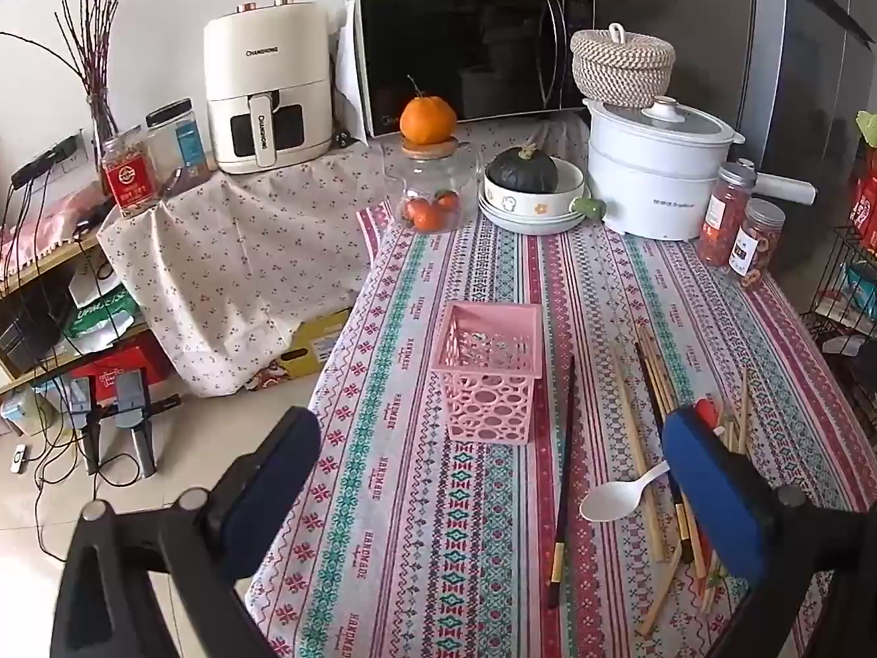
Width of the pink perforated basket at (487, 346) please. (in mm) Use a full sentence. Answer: The estimated width of the pink perforated basket at (487, 346) is 72 mm.
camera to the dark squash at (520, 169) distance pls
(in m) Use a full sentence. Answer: The camera sees the dark squash at (520, 169) at a depth of 0.545 m.
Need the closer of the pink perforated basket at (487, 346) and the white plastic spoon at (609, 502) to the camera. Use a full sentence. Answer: The nearer to the camera, of the pink perforated basket at (487, 346) and the white plastic spoon at (609, 502), is the white plastic spoon.
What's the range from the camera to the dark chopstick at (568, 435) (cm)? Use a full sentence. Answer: The dark chopstick at (568, 435) has a depth from the camera of 33.2 cm.
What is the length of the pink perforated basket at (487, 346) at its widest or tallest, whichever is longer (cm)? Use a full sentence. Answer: Taking its longest dimension, the pink perforated basket at (487, 346) measures about 11.5 cm.
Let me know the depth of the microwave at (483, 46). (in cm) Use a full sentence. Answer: Seen from the camera, the microwave at (483, 46) lies at a depth of 59.8 cm.
